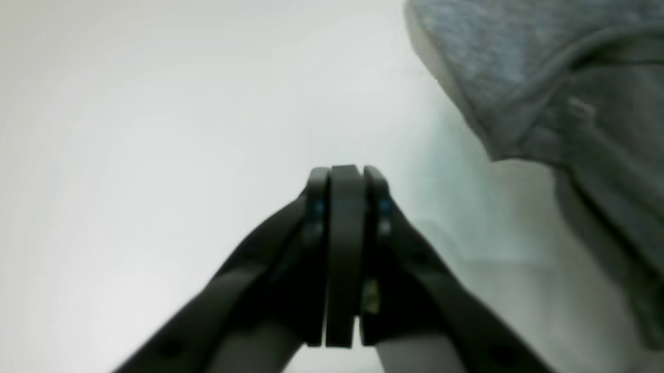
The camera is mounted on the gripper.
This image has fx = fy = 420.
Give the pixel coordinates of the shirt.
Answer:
630,108
